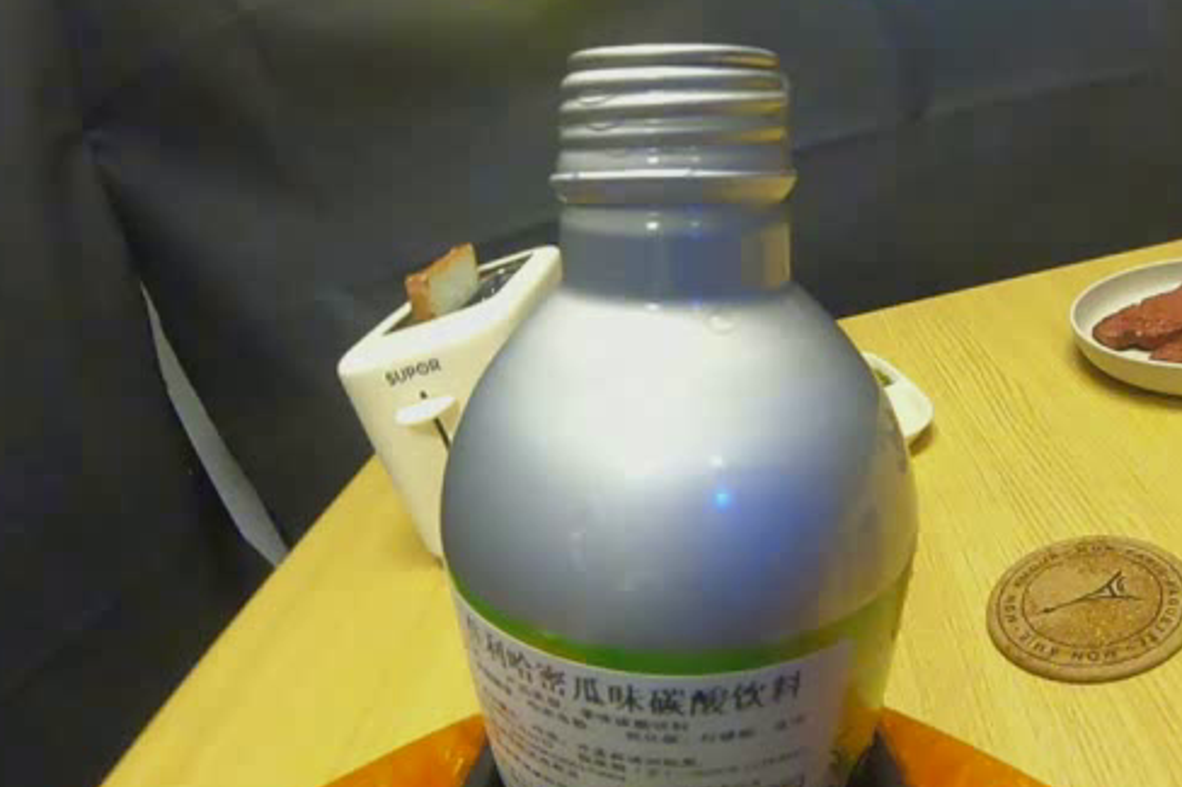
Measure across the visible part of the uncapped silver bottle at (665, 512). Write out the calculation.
Physical size ≈ 5.7 cm
Opposite edges: (442, 512), (916, 512)
Apparent size = 916 − 442 = 474 px
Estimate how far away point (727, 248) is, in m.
0.09
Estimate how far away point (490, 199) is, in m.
0.75
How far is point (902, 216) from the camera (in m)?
0.75
